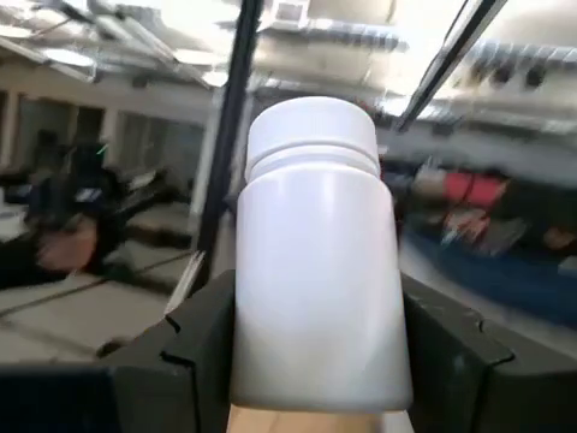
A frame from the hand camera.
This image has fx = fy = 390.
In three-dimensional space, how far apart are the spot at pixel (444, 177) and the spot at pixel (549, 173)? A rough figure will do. 244 centimeters
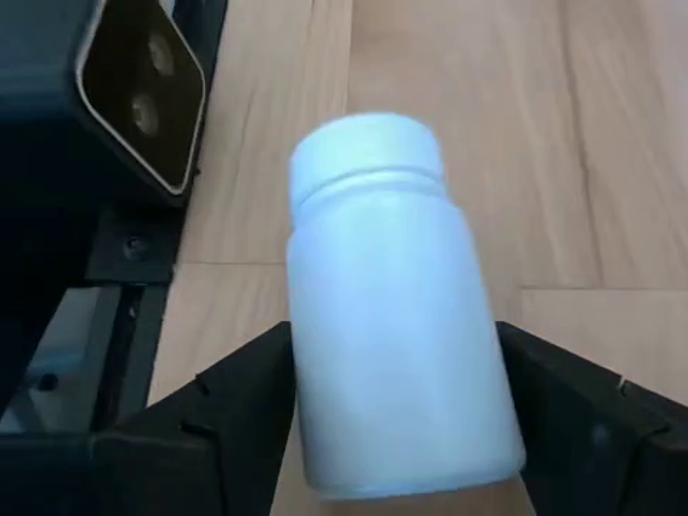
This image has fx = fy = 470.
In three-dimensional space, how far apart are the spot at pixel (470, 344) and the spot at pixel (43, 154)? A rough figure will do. 9 centimeters
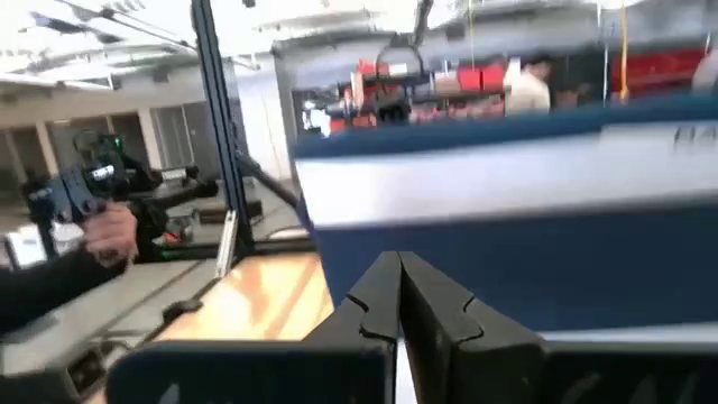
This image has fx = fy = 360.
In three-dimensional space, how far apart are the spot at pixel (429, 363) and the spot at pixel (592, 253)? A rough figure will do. 12 centimeters
